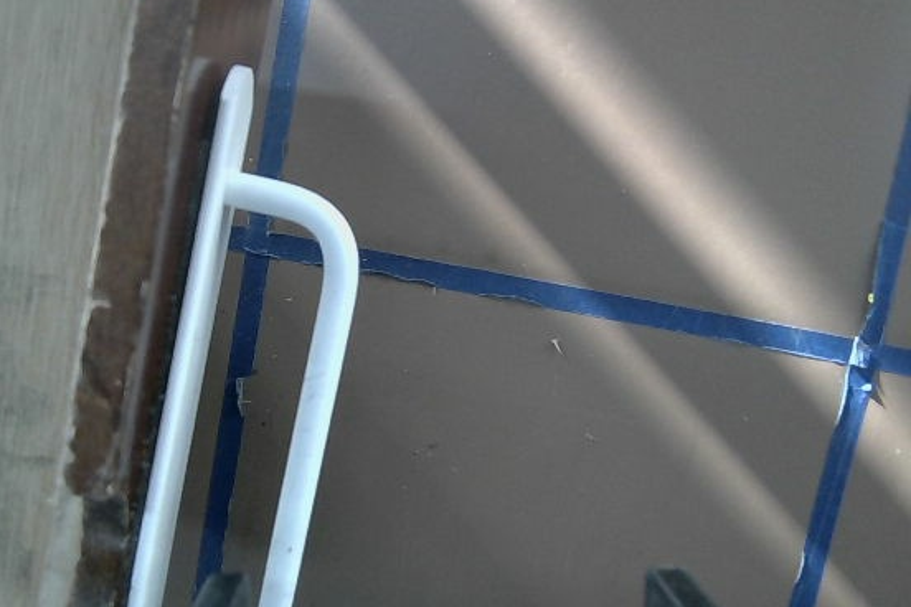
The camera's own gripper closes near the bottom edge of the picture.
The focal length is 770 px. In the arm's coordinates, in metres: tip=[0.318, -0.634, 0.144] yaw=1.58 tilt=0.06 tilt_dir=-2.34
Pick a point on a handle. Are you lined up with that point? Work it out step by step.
Handle: at (309, 449)
Where the gripper would land: (437, 443)
Error right in the picture ≈ -0.028 m
Error up in the picture ≈ 0.030 m
Picture right, in the arm's axes = (cos(yaw), sin(yaw)) = (cos(1.58), sin(1.58)) = (-0.009, 1.000)
Picture up, in the arm's axes = (-sin(yaw), cos(yaw)) = (-1.000, -0.009)
Move = error right · picture right + error up · picture up = -0.028 · (-0.009, 1.000) + 0.030 · (-1.000, -0.009) = (-0.030, -0.028) m
Goal = tip + move = (0.318, -0.634) + (-0.030, -0.028) = (0.288, -0.662) m
Distance to move = √((-0.030)² + (-0.028)²) = 0.041 m
Lined up (within 0.02 m)? 0.041 ≥ 0.02, so no
